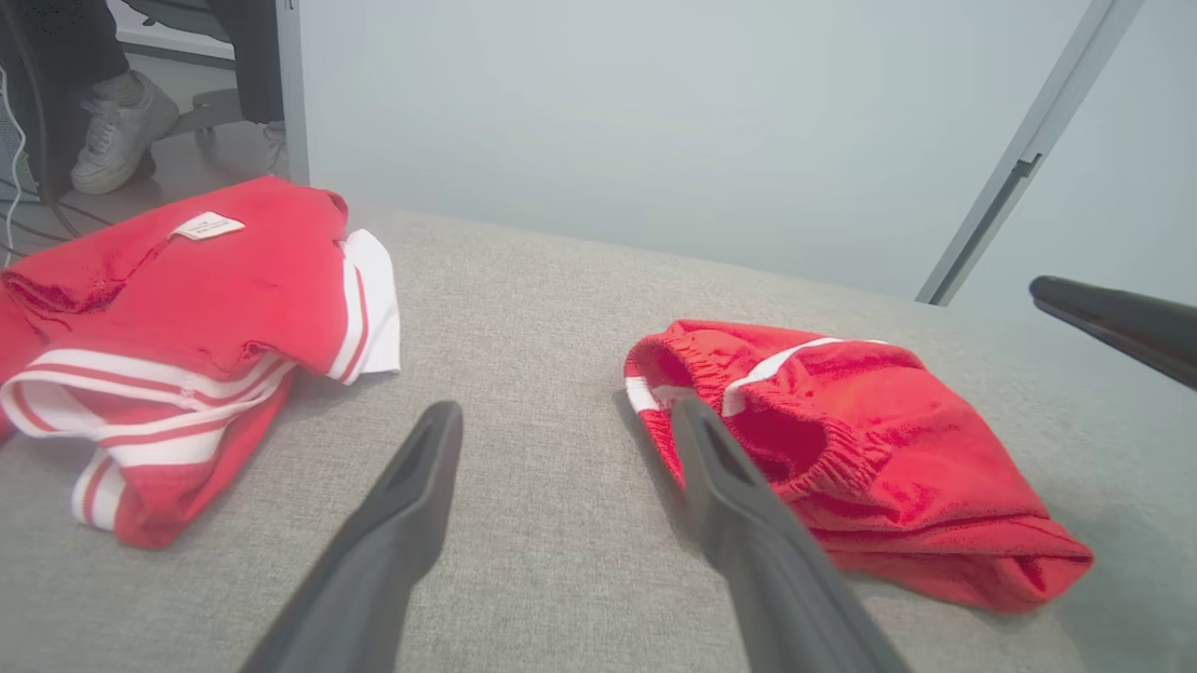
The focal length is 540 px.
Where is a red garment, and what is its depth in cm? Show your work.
Pixel: (882, 457)
Edge pixels: (646, 338), (1085, 571)
Apparent size = √((1085 − 646)² + (571 − 338)²) = 497 px
Actual size ≈ 20.5 cm
Distance from the camera = focal length × actual size ÷ apparent size = 540 × 20.5 ÷ 497 = 22.3 cm
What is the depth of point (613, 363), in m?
0.30
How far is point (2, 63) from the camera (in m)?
0.76
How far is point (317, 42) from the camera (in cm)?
64.9
